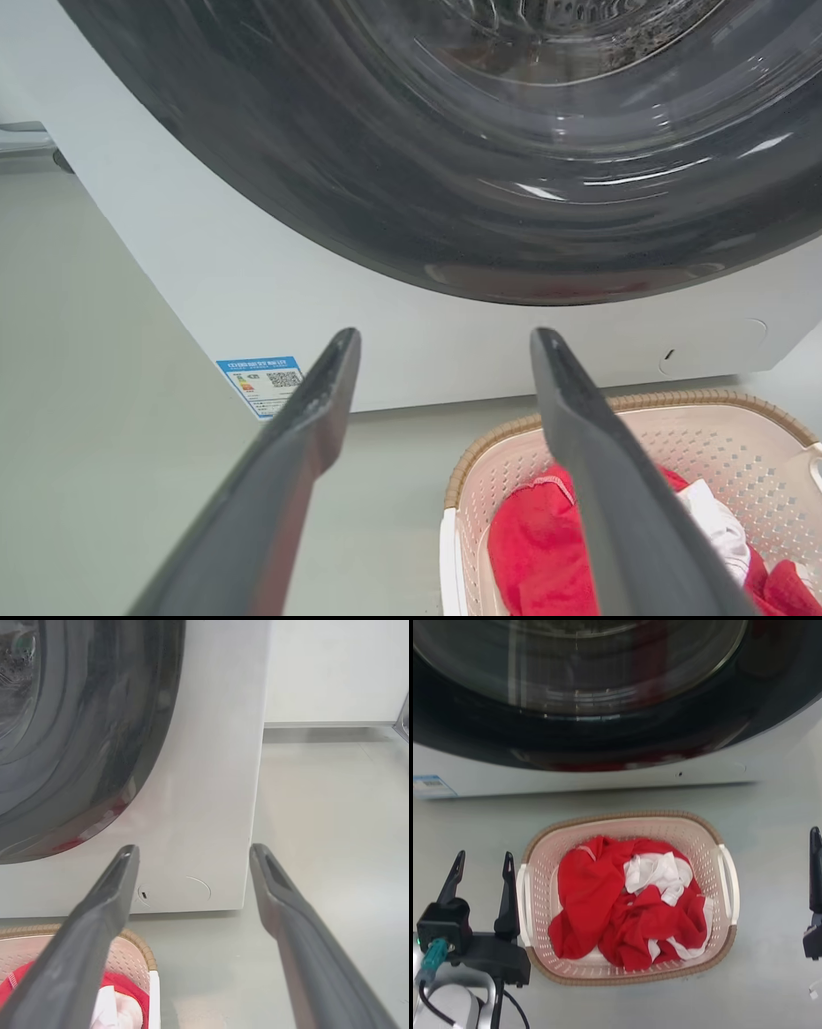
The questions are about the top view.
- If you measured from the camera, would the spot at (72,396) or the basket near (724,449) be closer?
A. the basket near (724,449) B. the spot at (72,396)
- A. the basket near (724,449)
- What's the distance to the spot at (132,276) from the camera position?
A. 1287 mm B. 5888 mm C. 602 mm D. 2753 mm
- C. 602 mm
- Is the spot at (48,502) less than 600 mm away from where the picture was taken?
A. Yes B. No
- A. Yes
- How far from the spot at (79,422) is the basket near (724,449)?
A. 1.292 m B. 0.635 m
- B. 0.635 m
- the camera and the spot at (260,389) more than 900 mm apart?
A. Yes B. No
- B. No
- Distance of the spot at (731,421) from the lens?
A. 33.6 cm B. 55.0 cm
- A. 33.6 cm
